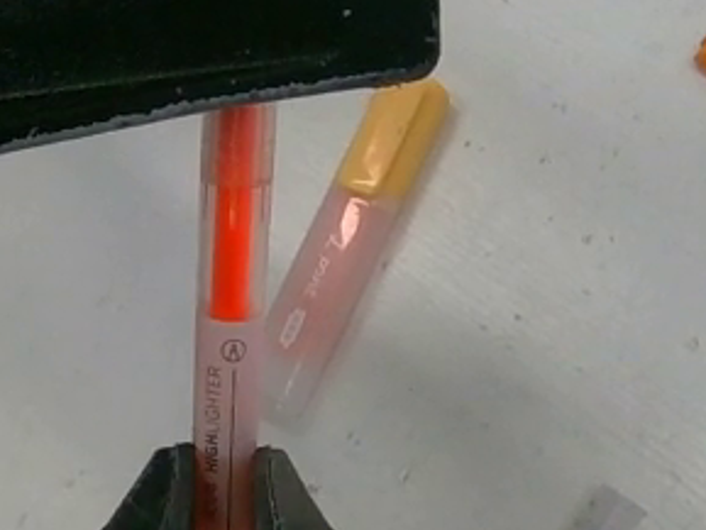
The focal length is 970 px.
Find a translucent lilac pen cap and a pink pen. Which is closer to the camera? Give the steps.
Translucent lilac pen cap: pixel (609, 516), depth ≈ 26.2 cm
Pink pen: pixel (326, 279), depth ≈ 29.8 cm
Depths: 26.2 < 29.8
Closer to the camera: translucent lilac pen cap
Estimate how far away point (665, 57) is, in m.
0.290
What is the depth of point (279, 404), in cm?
29.6
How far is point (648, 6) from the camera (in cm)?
29.6
